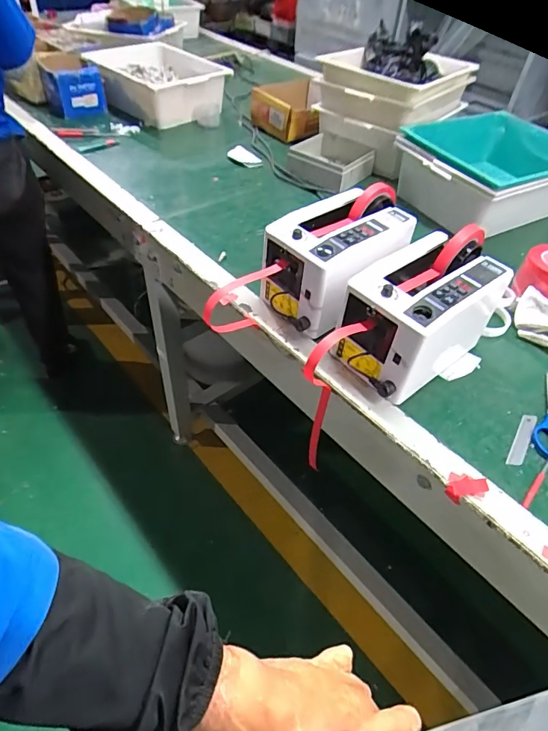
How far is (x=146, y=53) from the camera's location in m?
1.378

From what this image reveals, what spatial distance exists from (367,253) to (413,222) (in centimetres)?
12.8

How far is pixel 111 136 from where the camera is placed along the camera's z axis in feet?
3.796

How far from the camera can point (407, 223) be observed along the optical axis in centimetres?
69.2

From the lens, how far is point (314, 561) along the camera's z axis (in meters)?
1.196

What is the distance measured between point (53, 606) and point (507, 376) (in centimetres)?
66.1

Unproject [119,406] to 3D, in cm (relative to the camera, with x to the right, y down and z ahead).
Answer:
(-50.2, 13.4, 145.3)

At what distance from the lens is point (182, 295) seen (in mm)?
910

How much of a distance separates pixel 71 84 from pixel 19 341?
0.829 metres

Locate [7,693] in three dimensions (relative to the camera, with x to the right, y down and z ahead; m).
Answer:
(-0.144, 0.176, 0.241)

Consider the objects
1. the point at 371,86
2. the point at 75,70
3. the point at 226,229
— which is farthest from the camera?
the point at 75,70

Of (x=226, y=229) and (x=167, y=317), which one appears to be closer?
(x=226, y=229)

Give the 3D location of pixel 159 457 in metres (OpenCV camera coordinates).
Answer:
(-0.359, 0.287, 1.407)

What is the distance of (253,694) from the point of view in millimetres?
278

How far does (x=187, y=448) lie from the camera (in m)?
1.376

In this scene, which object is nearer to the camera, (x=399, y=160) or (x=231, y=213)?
(x=231, y=213)

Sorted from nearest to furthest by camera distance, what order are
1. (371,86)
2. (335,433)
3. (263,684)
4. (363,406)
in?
(263,684), (363,406), (335,433), (371,86)

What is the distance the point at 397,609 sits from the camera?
106.9 cm

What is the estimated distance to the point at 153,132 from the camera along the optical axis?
1.207 meters

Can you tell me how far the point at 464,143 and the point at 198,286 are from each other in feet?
2.549

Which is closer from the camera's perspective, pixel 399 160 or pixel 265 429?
pixel 399 160

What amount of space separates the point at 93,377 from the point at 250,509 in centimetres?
68.6

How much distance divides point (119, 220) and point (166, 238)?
0.145 metres
